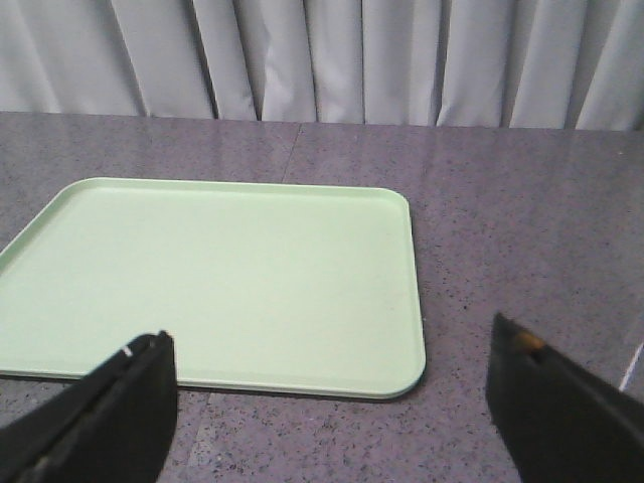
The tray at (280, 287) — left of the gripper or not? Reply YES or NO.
YES
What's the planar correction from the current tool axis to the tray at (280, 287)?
left: 0.038 metres, down: 0.125 metres
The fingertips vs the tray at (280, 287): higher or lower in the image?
lower
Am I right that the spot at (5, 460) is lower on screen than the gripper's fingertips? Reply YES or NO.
YES
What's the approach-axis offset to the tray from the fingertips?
about 0.283 metres
